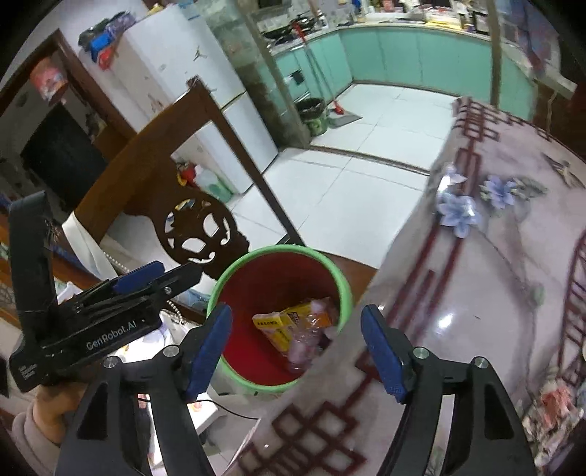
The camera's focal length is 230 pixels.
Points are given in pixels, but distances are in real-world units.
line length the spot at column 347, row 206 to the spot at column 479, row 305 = 1088 mm
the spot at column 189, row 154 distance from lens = 1389 mm
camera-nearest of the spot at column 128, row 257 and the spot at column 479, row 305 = The spot at column 479, row 305
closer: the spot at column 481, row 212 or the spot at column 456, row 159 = The spot at column 481, row 212
